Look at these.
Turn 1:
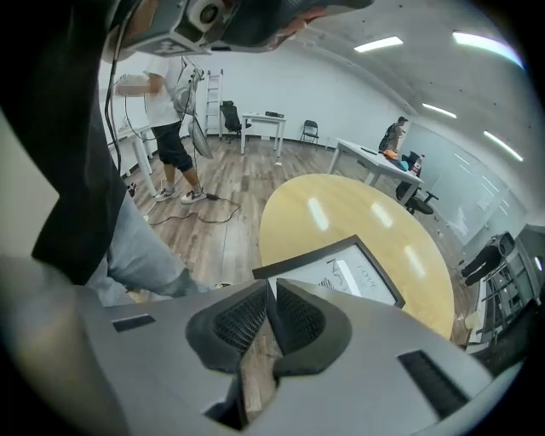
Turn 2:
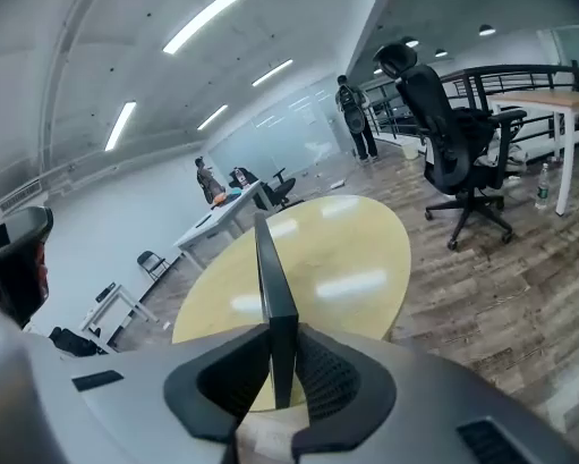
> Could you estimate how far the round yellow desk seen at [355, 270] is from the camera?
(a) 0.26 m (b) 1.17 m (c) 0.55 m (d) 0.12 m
(a)
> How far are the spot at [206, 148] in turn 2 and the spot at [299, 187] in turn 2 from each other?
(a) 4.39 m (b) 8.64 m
(a)
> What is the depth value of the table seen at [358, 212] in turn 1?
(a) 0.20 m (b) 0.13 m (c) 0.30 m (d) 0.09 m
(c)
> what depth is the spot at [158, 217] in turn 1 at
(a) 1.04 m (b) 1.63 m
(a)
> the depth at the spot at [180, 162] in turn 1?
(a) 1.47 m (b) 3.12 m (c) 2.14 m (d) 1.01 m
(d)
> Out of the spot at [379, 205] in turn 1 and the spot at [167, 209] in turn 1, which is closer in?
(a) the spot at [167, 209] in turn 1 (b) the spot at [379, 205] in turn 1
(b)
